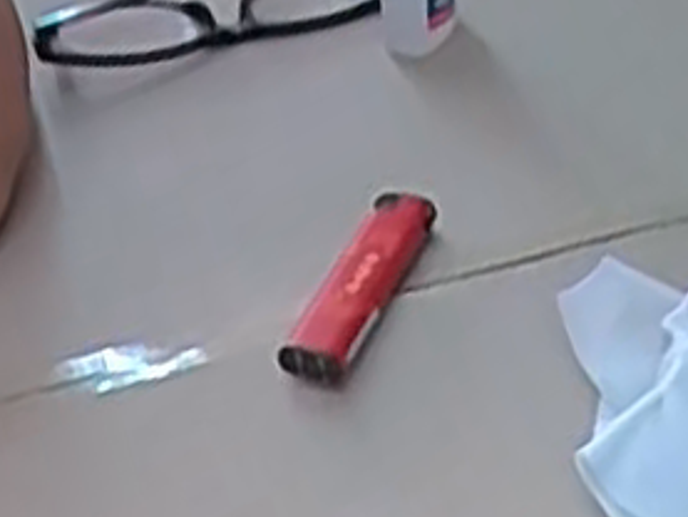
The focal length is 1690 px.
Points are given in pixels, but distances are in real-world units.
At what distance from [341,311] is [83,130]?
5.65 inches

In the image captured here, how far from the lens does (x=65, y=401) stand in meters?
0.460

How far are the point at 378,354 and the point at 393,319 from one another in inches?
0.58

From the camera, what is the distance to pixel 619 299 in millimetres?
428

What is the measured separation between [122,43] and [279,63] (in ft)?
0.176

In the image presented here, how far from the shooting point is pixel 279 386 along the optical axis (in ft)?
1.463

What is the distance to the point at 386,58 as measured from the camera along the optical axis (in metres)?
0.566

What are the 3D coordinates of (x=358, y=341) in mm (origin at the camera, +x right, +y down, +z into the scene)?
(4, 22, 452)

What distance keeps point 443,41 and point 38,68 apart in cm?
13.5

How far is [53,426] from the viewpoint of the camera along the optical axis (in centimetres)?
45.1

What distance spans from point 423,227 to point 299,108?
9.3 centimetres

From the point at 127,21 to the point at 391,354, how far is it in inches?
7.14

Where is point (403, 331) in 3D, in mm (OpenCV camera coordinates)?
(16, 20, 461)

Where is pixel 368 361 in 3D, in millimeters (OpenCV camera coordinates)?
(7, 27, 450)

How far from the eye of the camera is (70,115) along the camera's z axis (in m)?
0.556

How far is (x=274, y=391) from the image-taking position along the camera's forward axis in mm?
445

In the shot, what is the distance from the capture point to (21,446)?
1.458 feet

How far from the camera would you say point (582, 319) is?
429mm
